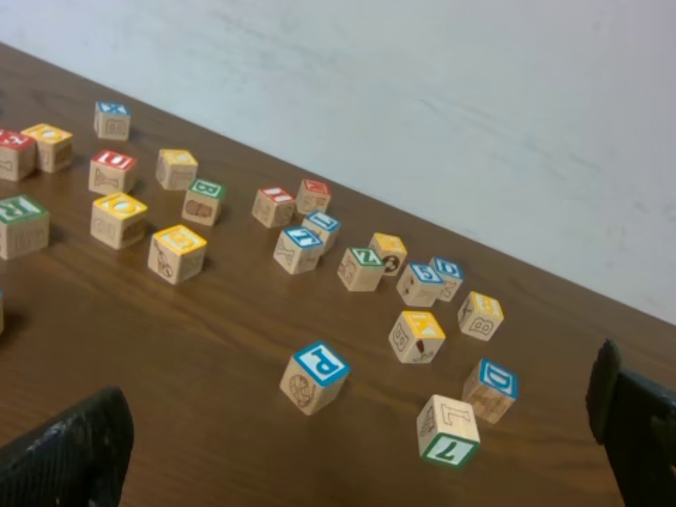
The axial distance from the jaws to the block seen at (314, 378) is 6.0 inches.
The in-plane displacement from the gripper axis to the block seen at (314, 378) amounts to 0.9 inches to the left and 4.6 inches down.
